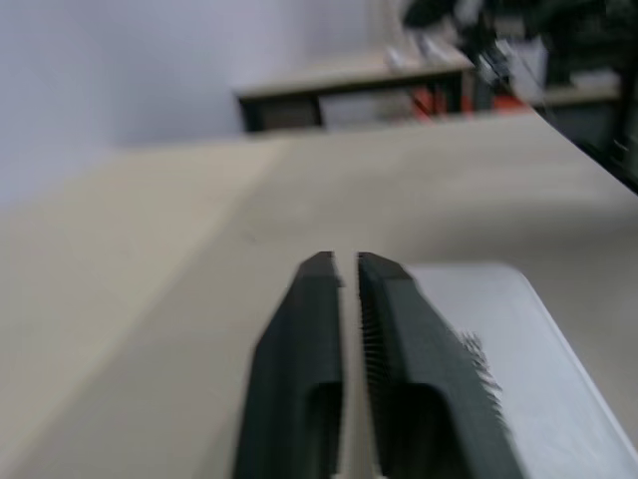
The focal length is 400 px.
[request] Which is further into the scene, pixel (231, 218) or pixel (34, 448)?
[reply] Pixel (231, 218) is deeper.
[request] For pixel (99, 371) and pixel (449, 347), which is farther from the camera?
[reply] It's pixel (99, 371).
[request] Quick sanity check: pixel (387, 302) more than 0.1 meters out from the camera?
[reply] Nope
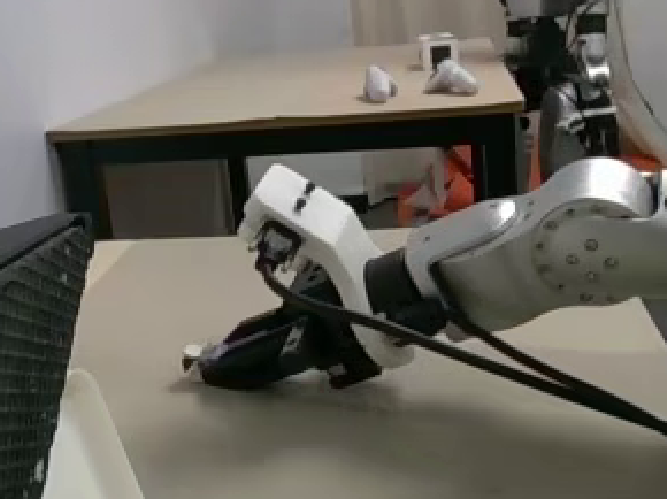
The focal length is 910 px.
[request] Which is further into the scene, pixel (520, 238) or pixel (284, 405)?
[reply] Pixel (284, 405) is deeper.
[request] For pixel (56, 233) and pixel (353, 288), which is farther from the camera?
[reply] It's pixel (353, 288).
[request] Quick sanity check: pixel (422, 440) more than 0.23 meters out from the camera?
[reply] Yep
